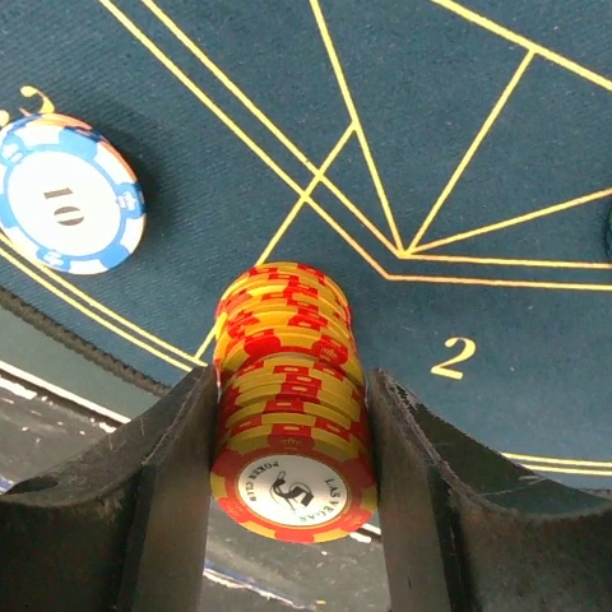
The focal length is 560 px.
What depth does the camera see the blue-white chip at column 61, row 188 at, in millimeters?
I'd estimate 137 millimeters.
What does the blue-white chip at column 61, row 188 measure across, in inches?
roughly 1.7 inches
